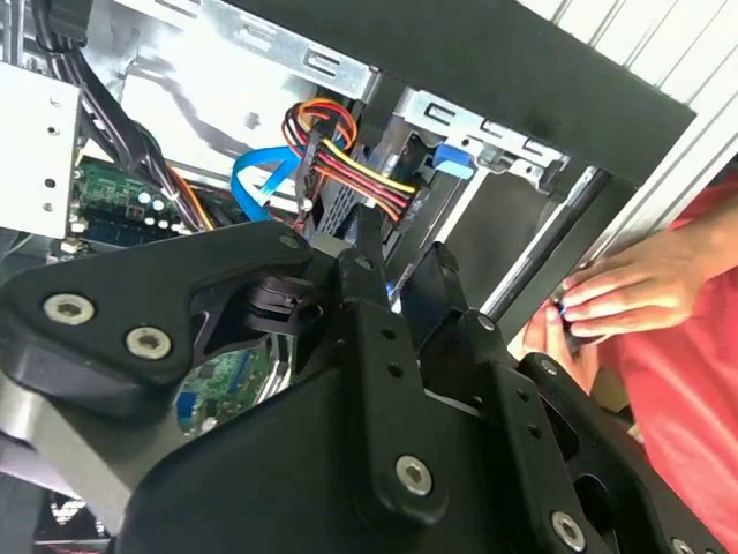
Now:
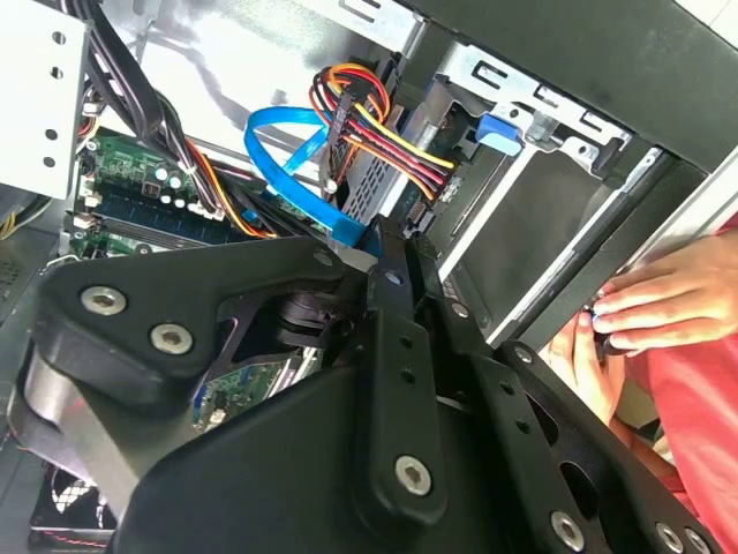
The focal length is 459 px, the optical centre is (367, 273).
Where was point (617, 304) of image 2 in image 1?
[580, 296]
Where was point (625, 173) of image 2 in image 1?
[567, 189]
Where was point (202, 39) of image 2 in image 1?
[177, 70]
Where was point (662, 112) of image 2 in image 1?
[593, 138]
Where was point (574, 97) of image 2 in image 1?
[515, 129]
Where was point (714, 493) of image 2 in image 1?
[682, 467]
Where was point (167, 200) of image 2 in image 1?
[151, 221]
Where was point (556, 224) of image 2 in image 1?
[513, 233]
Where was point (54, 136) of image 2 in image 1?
[52, 185]
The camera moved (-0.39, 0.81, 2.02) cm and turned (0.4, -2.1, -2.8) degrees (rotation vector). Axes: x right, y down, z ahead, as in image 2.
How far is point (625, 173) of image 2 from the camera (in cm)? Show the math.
Match in image 1: (567, 189)
Lens distortion: small
Without the rotation = (567, 189) rotated by (-0.4, 2.1, 2.8) degrees = (591, 201)
Shift in x = 591 − 625 = -34 px
Pixels from centre = 591 − 367 = 224 px
Depth = (focal length × move right − pixels from centre × move ahead) ÷ shift = (459 × (-0.39) − 224 × 2.02) ÷ (-34) = (-179.01 − 452.48) ÷ (-34) = -631.49 ÷ (-34) = 18.6 cm
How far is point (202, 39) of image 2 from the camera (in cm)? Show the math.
Match in image 1: (177, 70)
Lens distortion: small
Without the rotation = (177, 70) rotated by (-0.4, 2.1, 2.8) degrees = (207, 68)
Shift in y = 68 − 39 = 29 px
Pixels from centre = 68 − 273 = -205 px
Depth = (focal length × move down − pixels from centre × move ahead) ÷ shift = (459 × 0.81 − (-205) × 2.02) ÷ 29 = (371.79 − (-414.1)) ÷ 29 = 785.89 ÷ 29 = 27.1 cm
